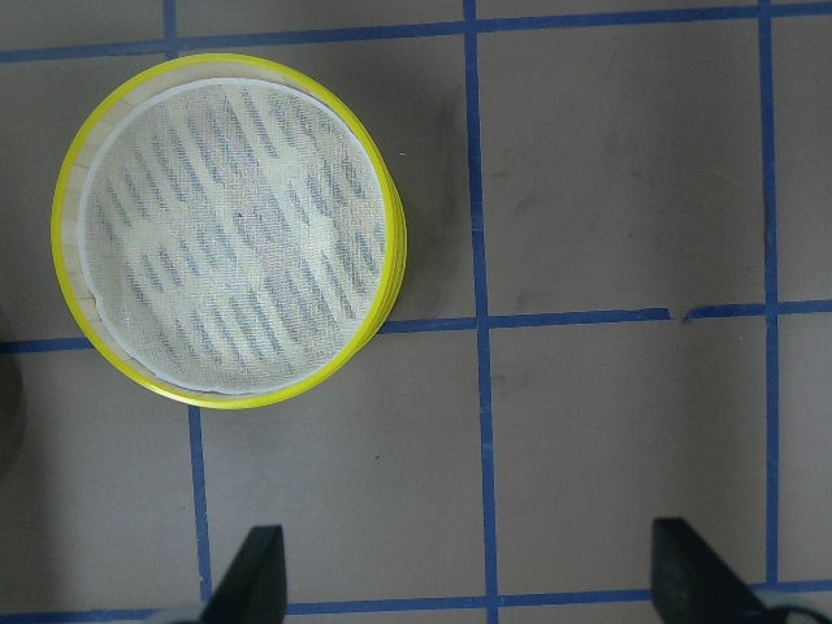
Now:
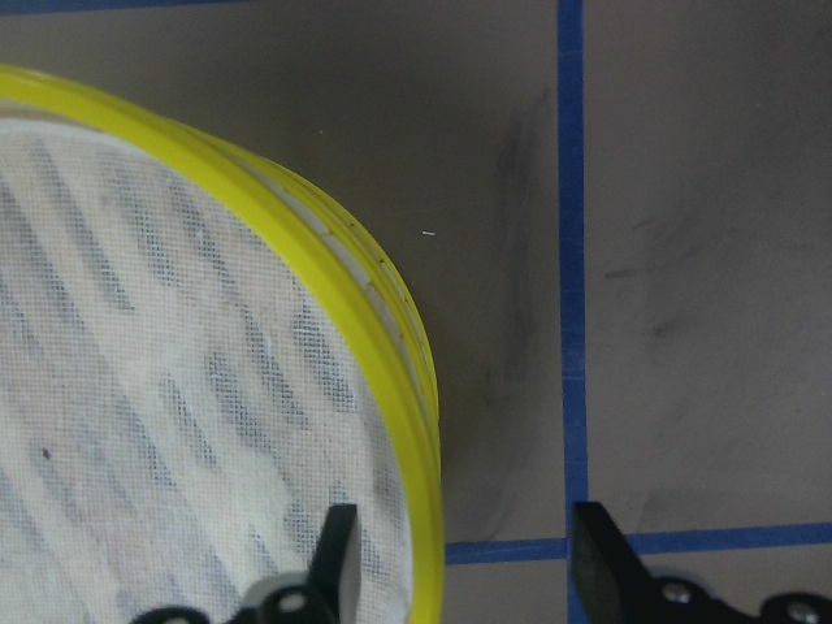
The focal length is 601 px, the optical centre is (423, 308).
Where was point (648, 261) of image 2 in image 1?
[513, 169]
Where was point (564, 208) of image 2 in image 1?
[470, 142]
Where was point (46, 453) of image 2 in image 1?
[239, 215]
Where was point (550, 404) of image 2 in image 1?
[465, 243]
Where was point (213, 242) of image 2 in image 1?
[311, 128]
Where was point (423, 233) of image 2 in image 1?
[399, 154]
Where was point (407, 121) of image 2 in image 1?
[392, 99]
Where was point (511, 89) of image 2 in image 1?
[443, 83]
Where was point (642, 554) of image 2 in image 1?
[518, 326]
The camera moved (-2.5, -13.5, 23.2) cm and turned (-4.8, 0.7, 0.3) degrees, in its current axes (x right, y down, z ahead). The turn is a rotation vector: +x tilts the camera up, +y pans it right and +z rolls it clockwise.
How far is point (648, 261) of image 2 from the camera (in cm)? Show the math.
Match in image 1: (513, 169)
Lens distortion: small
Without the rotation = (513, 169) rotated by (4.8, -0.7, -0.3) degrees = (507, 115)
Disparity in y = 115 - 261 = -146 px
Pixels from centre = 115 - 308 = -193 px
Depth = (focal length * move down - pixels from centre * move ahead) / disparity = (601 * (-13.5) - (-193) * 23.2) / (-146) = (-8113.5 - (-4477.6)) / (-146) = -3635.9 / (-146) = 24.9 cm
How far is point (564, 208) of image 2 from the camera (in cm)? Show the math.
Match in image 1: (470, 142)
Lens distortion: small
Without the rotation = (470, 142) rotated by (4.8, -0.7, -0.3) degrees = (463, 86)
Disparity in y = 86 - 208 = -122 px
Pixels from centre = 86 - 308 = -222 px
Depth = (focal length * move down - pixels from centre * move ahead) / disparity = (601 * (-13.5) - (-222) * 23.2) / (-122) = (-8113.5 - (-5150.4)) / (-122) = -2963.1 / (-122) = 24.3 cm
